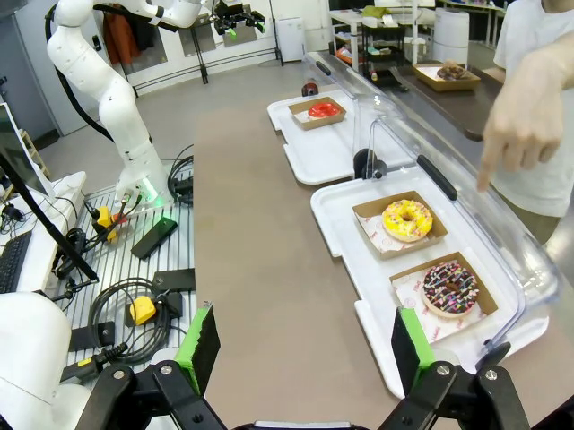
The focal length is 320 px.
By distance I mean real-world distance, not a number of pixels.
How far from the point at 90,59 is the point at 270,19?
12.947 feet

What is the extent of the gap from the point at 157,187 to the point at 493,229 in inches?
37.17

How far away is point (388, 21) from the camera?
2713mm

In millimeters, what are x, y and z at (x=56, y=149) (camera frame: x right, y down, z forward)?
(-2939, -929, 3306)

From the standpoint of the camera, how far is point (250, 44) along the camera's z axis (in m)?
4.056

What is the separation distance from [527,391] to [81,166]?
3.561 meters

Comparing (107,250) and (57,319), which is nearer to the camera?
(57,319)

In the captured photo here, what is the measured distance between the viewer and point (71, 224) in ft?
3.100

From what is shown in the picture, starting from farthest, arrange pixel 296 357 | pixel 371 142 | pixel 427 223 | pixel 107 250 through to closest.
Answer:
1. pixel 107 250
2. pixel 371 142
3. pixel 427 223
4. pixel 296 357

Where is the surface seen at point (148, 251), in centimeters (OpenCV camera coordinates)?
(-38.9, 8.1, 84.8)

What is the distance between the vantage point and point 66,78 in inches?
26.93

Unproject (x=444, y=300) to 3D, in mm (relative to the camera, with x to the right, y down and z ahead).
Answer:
(237, 119, 444)

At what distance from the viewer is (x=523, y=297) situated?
288 mm

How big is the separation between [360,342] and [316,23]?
4.677 metres

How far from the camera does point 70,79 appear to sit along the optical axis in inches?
26.79

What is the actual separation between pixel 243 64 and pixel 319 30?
122.1 cm

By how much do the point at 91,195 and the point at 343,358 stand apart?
110.2 centimetres

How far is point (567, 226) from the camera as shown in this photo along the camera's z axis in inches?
59.51

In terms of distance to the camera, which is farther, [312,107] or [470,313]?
[312,107]

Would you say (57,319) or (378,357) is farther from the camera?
(378,357)

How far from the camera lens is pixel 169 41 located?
3.702m

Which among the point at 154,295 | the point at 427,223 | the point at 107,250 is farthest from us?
the point at 107,250

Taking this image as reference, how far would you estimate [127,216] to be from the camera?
953 millimetres
